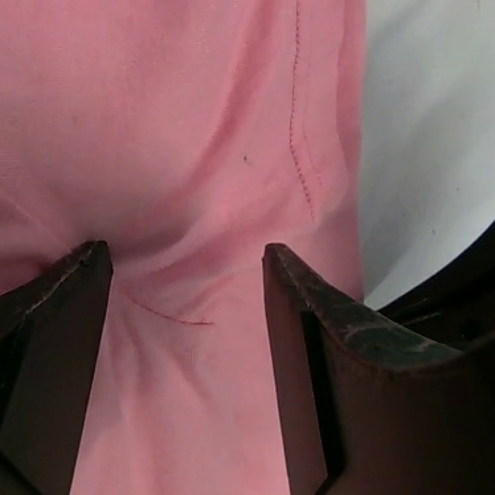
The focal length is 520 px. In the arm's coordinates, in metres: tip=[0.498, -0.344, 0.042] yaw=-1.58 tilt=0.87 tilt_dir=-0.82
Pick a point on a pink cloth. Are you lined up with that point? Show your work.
Pink cloth: at (43, 64)
Going straight down, the gripper lands at: (158, 241)
Gap right in the image: about -0.030 m
Gap up in the image: about 0.054 m
Image right, in the arm's axes = (cos(yaw), sin(yaw)) = (cos(-1.58), sin(-1.58)) = (-0.009, -1.000)
Image up, in the arm's axes = (-sin(yaw), cos(yaw)) = (1.000, -0.009)
Move = gap right * image right + gap up * image up = -0.030 * (-0.009, -1.000) + 0.054 * (1.000, -0.009) = (0.054, 0.030) m
New position = tip + move = (0.498, -0.344) + (0.054, 0.030) = (0.552, -0.314) m
Length of the move = sqrt(0.054^2 + 0.030^2) = 0.062 m
Lined up (within 0.02 m)? 0.062 >= 0.02, so no
